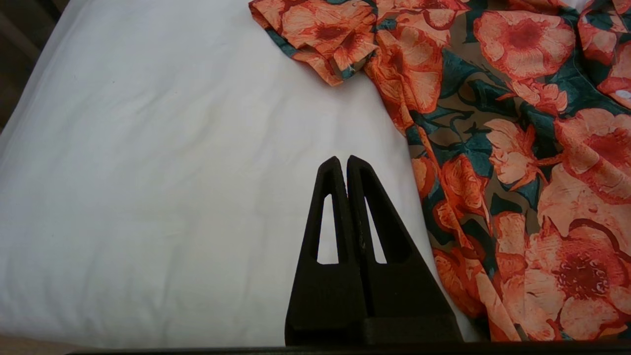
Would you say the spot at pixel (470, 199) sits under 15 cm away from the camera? No
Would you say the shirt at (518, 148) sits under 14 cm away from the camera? No
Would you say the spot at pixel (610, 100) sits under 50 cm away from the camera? Yes
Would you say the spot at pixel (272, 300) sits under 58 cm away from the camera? Yes
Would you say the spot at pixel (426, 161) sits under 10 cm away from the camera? No
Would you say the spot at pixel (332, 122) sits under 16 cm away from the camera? No
